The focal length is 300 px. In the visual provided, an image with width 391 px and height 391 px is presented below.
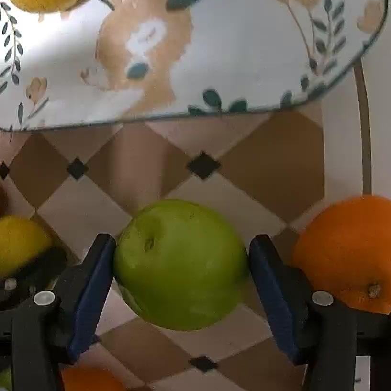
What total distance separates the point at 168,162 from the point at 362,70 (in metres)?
0.116

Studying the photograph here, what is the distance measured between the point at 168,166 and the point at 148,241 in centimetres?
6.8

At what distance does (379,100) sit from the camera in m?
0.122

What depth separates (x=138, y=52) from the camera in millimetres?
151

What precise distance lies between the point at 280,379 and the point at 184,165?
14.1cm

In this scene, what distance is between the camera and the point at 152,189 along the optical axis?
0.536 feet

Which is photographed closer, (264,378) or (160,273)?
(160,273)

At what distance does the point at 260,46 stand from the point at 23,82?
0.167 m

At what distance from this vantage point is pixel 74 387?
0.507ft

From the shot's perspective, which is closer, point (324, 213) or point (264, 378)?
point (324, 213)

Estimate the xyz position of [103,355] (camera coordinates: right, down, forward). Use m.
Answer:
(-0.065, 0.119, 0.187)

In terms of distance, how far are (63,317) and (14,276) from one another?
0.278 feet

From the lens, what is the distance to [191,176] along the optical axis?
0.511ft

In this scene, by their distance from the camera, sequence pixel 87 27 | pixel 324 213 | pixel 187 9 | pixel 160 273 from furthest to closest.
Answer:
pixel 87 27 > pixel 187 9 > pixel 324 213 > pixel 160 273

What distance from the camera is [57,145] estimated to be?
183mm

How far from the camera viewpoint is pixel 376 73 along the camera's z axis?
0.397ft

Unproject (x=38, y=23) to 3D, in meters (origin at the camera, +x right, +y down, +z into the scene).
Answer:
(-0.121, -0.129, 0.175)

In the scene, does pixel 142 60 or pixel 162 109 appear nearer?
pixel 162 109

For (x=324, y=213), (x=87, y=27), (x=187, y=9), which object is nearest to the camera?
(x=324, y=213)

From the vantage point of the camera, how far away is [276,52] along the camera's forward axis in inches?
5.01

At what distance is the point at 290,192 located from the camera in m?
0.141

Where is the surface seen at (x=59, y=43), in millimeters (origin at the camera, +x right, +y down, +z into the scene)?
(-94, -103, 169)

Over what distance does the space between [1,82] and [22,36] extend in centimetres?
4.2
